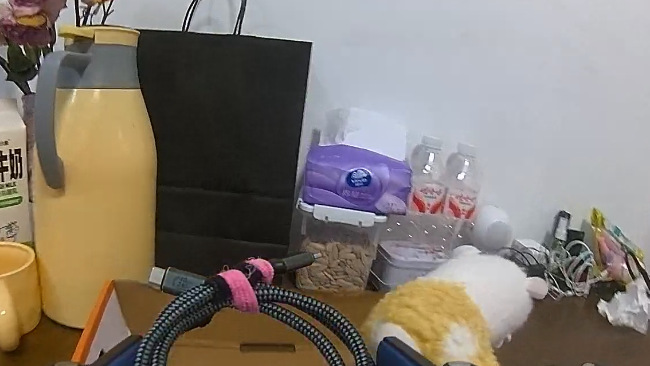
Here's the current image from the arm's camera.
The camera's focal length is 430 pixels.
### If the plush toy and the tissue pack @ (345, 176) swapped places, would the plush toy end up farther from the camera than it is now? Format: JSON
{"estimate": "yes"}

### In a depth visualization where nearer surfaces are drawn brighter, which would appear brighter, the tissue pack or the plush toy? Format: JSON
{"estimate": "the plush toy"}

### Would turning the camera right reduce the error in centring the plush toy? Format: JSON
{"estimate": "yes"}

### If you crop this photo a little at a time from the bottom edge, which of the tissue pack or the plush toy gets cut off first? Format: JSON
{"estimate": "the plush toy"}

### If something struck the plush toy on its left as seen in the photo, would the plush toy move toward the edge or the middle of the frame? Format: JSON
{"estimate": "the edge"}

